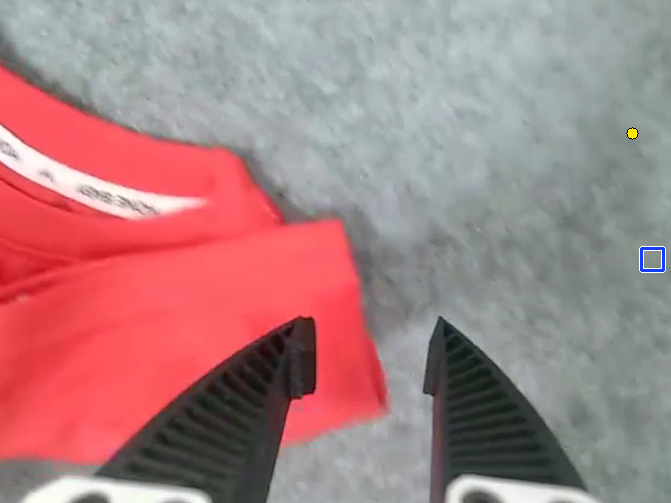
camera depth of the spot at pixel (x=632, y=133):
17.3 cm
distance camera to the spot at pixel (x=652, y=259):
18.3 cm
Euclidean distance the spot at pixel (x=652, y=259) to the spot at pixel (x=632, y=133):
4.6 cm
